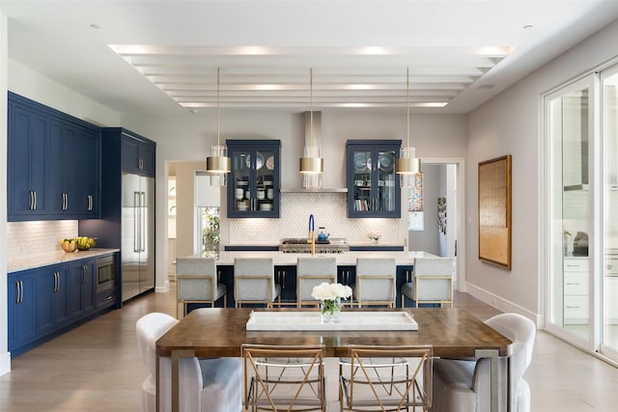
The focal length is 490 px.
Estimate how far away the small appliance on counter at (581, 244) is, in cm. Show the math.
Endpoints: (580, 231), (580, 256)
Actual size ≈ 25.4 cm
Size in pixels = 256 - 231 = 25 px
Distance from the camera = focal length × actual size / size in pixels = 490 × 25.4 / 25 = 497.8 cm
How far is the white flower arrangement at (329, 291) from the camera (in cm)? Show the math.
Endpoints: (311, 293), (352, 290)
Actual size ≈ 23.6 cm
Size in pixels = √((352 - 311)² + (293 - 290)²) = 41 px
Distance from the camera = focal length × actual size / size in pixels = 490 × 23.6 / 41 = 282.0 cm
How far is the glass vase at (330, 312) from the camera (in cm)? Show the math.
Endpoints: (330, 299), (330, 323)
Actual size ≈ 14.2 cm
Size in pixels = 323 - 299 = 24 px
Distance from the camera = focal length × actual size / size in pixels = 490 × 14.2 / 24 = 289.9 cm
